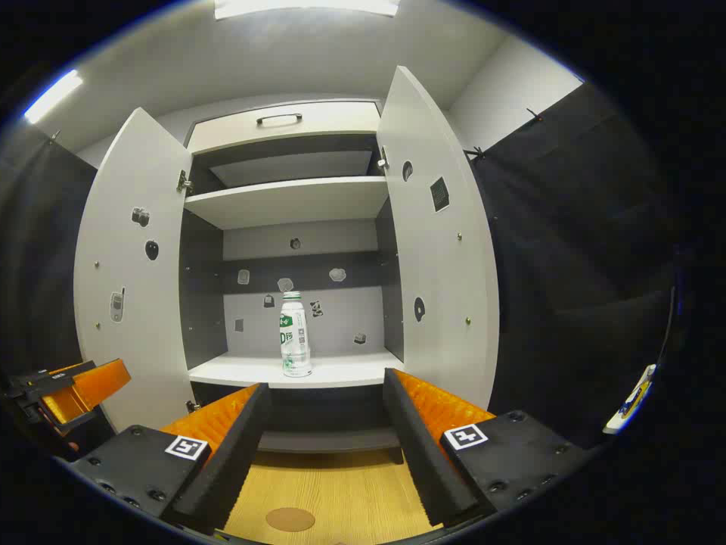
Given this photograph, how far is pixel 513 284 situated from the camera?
1059mm

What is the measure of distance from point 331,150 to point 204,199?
0.385 meters

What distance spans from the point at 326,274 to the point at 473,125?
1.766 metres

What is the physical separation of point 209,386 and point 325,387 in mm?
352

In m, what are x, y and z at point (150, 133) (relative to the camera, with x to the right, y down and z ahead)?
(-0.397, -0.330, 0.260)

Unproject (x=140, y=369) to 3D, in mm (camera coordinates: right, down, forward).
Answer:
(-386, 200, 259)

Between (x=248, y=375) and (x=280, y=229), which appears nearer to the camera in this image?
(x=248, y=375)

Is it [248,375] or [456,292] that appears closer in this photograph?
[456,292]

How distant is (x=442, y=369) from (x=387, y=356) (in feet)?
1.347

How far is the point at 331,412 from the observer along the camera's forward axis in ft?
2.116

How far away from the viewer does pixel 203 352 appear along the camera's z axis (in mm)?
537

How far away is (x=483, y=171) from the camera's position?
3.790 feet

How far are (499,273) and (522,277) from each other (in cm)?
13.6

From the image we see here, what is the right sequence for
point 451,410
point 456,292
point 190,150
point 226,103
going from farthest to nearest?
point 226,103 > point 190,150 > point 456,292 > point 451,410

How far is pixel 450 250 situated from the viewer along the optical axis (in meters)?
0.294

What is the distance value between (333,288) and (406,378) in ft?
2.268

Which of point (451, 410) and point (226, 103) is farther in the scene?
point (226, 103)

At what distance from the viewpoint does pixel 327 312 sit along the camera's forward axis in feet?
2.628

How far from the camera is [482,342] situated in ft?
0.724

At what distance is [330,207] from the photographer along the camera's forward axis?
2.253 feet

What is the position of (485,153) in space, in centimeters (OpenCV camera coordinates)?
(74.6, -76.2, 111.1)

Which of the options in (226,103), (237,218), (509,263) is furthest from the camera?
(226,103)

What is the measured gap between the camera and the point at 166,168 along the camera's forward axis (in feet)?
1.159
